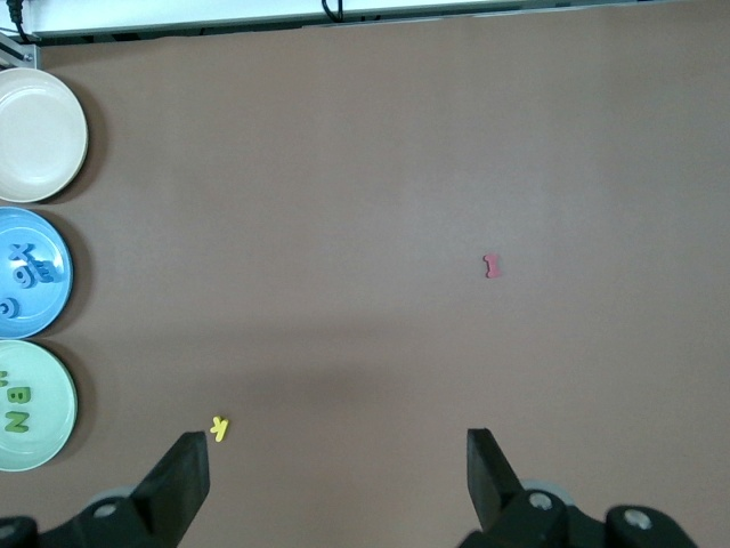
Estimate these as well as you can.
Calculate the distance from the spot at (645, 361) to the spot at (514, 255). (in cm) Just the number. Answer: 23.1
How far off is the spot at (645, 361) from whoever took this picture in cm? Just the number. Answer: 60.4
Range to the spot at (514, 255) in cm? Just the number. Answer: 61.6
distance camera the spot at (597, 258)
(in cm) Just the number. Answer: 60.7
quick q: the spot at (557, 26) under 25 cm from the cam? Answer: No
From this vantage point, how far off is the spot at (537, 200) in cm? Just the number. Answer: 61.2
Can you tell how far the spot at (191, 255) is from the camera in cm? Just the number. Answer: 65.3
At what distance from the camera does the spot at (670, 95) appear in cm? Just the number. Answer: 59.5
